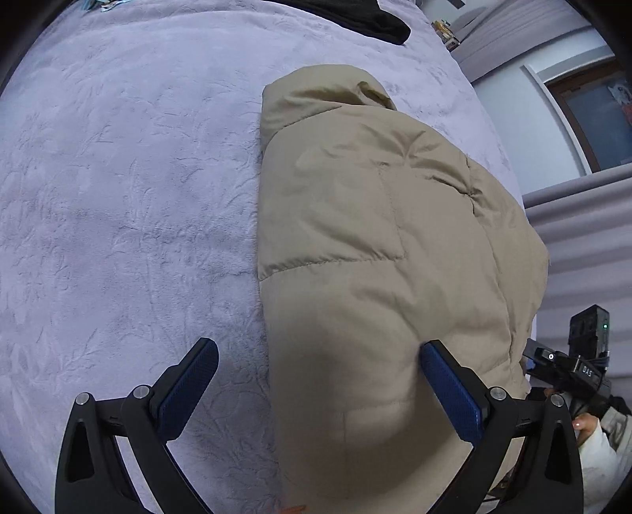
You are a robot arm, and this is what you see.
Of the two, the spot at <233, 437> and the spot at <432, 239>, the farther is the spot at <233, 437>.
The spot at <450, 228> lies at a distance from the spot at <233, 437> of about 8.1 inches.
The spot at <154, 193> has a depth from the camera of 6.2 inches.
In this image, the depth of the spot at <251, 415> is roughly 6.1 inches.
